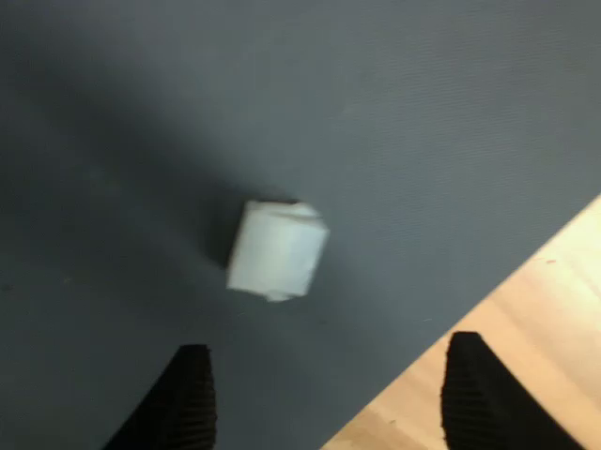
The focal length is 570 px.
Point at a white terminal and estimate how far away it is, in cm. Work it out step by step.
Location: (283, 236)
Endpoints: (237, 237), (318, 260)
Apparent span = √((318 - 237)² + (260 - 237)²) = 84 px
Physical span ≈ 2.5 cm
Depth = focal length · physical span / apparent span = 570 · 2.5 / 84 = 17.0 cm
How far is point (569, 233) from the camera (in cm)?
19.3
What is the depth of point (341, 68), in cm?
15.8
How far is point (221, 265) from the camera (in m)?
0.171
